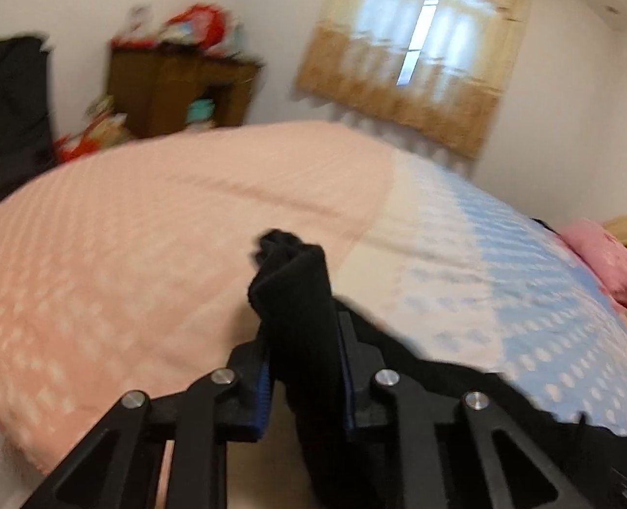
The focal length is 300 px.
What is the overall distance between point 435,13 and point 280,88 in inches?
54.85

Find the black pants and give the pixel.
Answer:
(295, 303)

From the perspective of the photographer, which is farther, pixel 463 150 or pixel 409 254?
pixel 463 150

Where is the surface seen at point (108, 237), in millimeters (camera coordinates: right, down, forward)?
(-167, -13, 203)

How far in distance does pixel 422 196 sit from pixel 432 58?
172.4 cm

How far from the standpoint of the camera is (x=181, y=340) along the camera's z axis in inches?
6.34

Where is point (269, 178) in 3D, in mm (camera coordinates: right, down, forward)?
(-65, -112, 428)

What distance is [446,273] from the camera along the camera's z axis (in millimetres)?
395

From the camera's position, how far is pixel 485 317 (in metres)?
0.33

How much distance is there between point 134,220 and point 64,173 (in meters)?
0.16

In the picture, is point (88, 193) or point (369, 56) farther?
point (369, 56)

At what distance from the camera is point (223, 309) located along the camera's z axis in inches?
7.70

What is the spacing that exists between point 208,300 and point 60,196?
8.31 inches

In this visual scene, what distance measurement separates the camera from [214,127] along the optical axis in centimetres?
203.5

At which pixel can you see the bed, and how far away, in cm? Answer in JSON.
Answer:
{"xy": [144, 216], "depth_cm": 24.3}

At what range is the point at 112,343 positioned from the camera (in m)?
0.14

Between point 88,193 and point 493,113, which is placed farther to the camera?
point 493,113

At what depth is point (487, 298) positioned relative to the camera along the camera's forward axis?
376 millimetres

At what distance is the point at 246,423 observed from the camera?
0.06 meters
